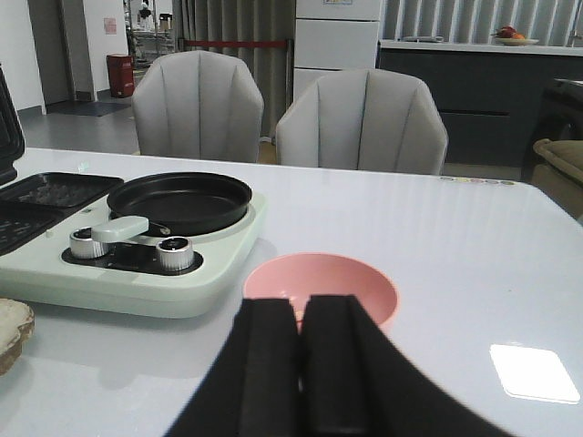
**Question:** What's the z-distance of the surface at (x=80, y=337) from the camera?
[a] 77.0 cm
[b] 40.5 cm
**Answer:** b

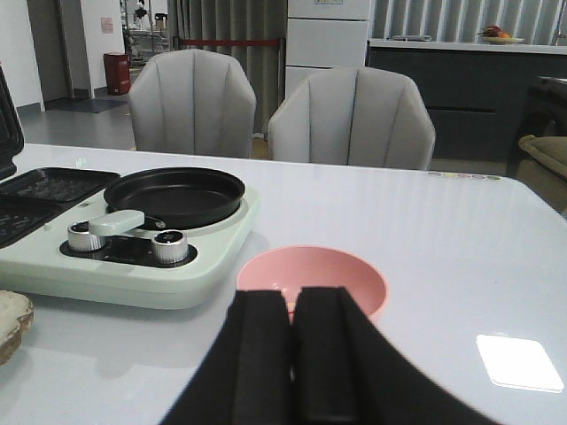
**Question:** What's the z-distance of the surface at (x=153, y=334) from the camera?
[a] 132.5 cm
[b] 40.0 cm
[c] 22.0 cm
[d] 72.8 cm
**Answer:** b

